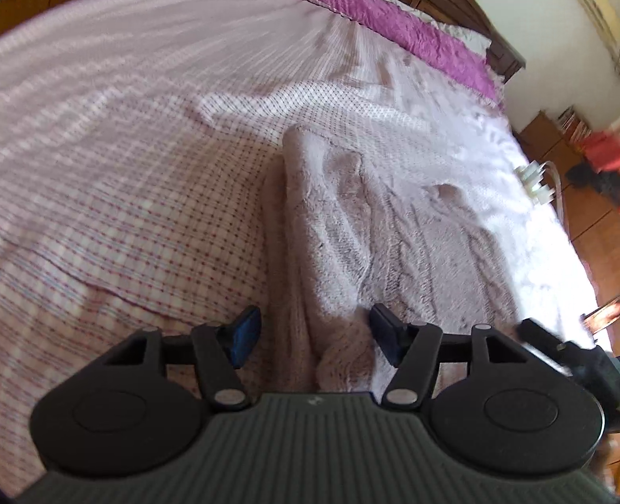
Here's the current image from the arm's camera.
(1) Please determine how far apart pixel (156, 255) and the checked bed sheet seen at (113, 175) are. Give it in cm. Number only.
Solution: 7.0
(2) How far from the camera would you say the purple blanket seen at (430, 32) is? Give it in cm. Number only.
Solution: 121.1
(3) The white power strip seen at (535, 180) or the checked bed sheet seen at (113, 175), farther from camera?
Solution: white power strip
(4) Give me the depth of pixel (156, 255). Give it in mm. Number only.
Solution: 150
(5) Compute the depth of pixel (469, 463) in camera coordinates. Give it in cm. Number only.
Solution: 3.9
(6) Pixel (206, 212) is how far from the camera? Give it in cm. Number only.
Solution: 17.8
